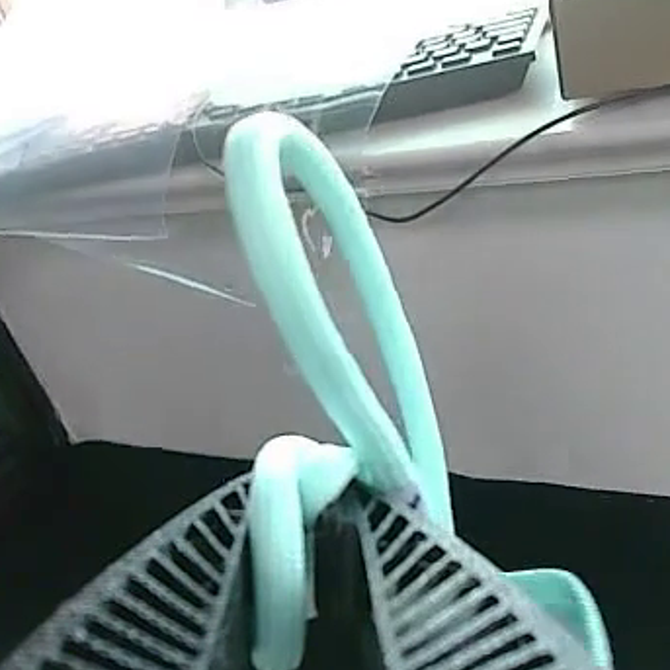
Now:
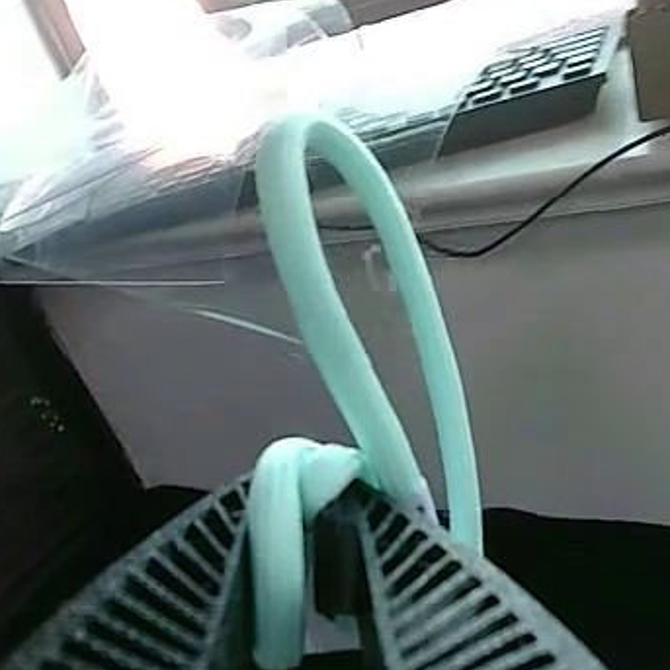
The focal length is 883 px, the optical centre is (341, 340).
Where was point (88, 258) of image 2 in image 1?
[20, 210]
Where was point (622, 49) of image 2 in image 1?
[547, 30]
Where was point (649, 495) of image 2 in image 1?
[559, 456]
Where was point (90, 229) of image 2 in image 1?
[23, 180]
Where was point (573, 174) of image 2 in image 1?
[500, 147]
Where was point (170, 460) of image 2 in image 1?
[102, 414]
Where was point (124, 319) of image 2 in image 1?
[53, 274]
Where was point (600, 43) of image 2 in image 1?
[529, 24]
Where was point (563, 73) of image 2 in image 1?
[493, 50]
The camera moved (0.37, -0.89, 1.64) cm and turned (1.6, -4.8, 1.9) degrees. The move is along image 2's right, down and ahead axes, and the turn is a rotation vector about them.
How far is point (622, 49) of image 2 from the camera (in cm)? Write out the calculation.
Same point in image 1: (547, 30)
Lens distortion: small
Without the rotation = (547, 30) rotated by (-1.6, 4.8, -1.9) degrees = (614, 43)
Shift in x = 614 - 622 = -8 px, too small to triangulate
Estimated depth: about 51.5 cm
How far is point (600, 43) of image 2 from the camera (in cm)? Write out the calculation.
Same point in image 1: (529, 24)
Lens distortion: small
Without the rotation = (529, 24) rotated by (-1.6, 4.8, -1.9) degrees = (595, 38)
Shift in x = 595 - 600 = -5 px, too small to triangulate
Estimated depth: about 50.4 cm
